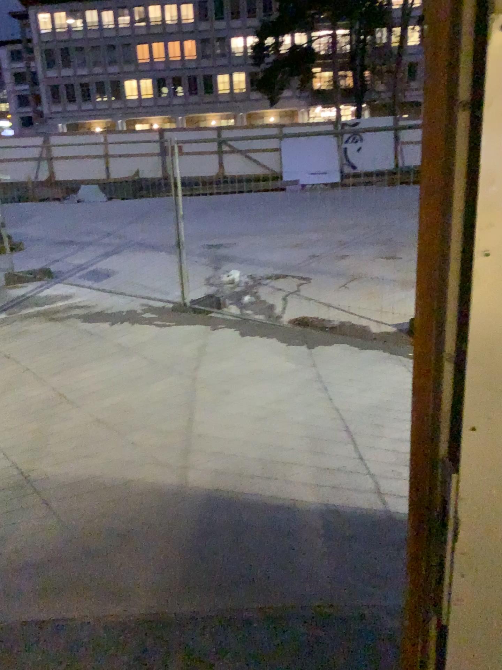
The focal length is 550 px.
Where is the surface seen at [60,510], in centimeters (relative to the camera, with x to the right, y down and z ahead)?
(-87, 84, 254)

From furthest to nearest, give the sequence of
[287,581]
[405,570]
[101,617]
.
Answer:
[287,581], [101,617], [405,570]

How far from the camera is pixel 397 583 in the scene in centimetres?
195

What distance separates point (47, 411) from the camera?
3717mm

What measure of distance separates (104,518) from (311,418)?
138 cm

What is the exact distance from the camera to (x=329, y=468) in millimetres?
2768

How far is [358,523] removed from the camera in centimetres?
231

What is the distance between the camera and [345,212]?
15.6 feet

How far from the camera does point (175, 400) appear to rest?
3.76m

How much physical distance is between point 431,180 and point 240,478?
2.30m

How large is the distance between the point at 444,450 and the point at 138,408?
10.5ft

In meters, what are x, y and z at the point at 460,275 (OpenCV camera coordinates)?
(0.22, -0.06, 0.59)

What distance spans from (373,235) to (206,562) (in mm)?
3219

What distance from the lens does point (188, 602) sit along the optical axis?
6.30ft

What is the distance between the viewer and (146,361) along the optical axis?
4.60 metres

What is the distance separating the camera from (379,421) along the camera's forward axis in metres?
3.22

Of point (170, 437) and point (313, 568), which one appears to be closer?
point (313, 568)

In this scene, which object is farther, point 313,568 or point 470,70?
point 313,568

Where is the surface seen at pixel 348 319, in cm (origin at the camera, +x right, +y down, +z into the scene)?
(86, -7, 488)

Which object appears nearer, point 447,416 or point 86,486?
point 447,416

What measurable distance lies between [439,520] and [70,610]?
65.1 inches

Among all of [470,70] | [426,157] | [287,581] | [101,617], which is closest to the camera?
[470,70]

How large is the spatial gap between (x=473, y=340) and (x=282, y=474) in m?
2.26
